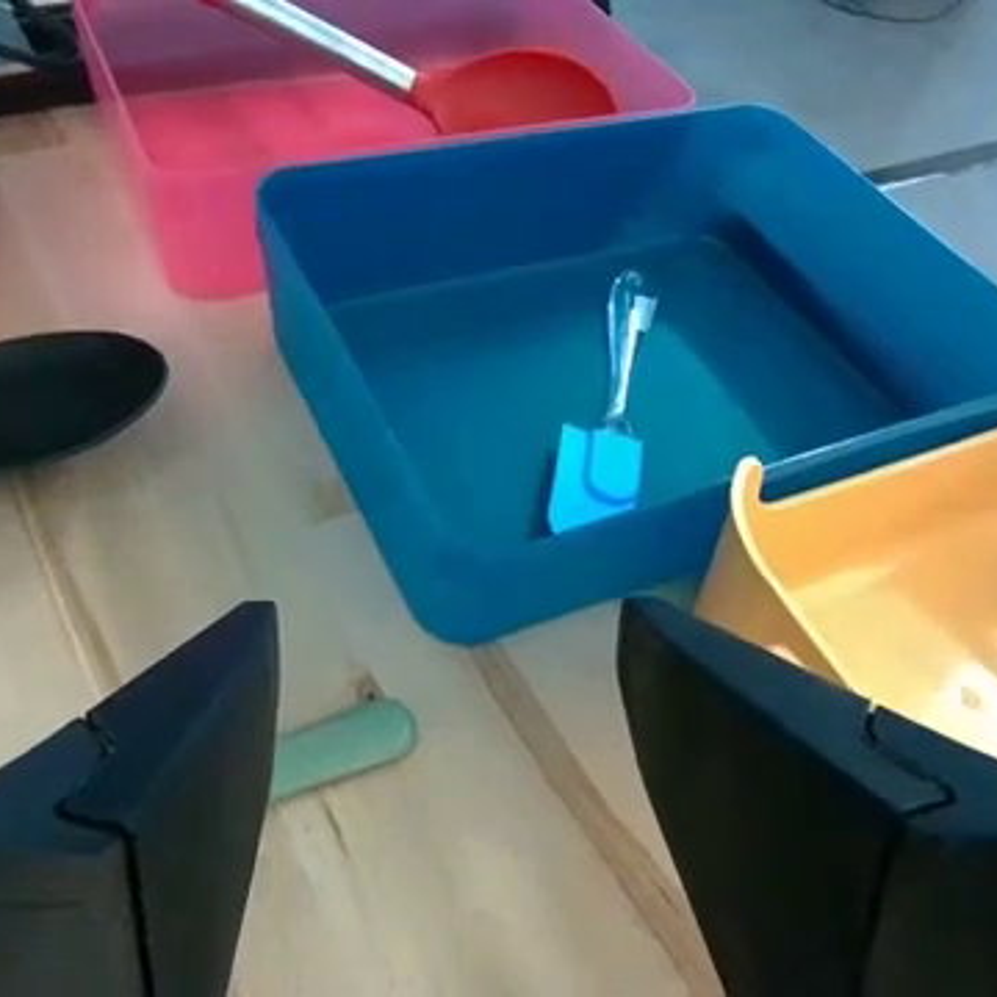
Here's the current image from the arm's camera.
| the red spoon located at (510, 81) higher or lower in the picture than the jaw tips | Higher. |
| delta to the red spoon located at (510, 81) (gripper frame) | Right by 2.2 inches / up by 3.6 inches / forward by 16.4 inches. |
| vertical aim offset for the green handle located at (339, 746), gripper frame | Down by 4.2 inches. |
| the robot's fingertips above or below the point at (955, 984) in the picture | Above. |
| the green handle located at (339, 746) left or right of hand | Left. |
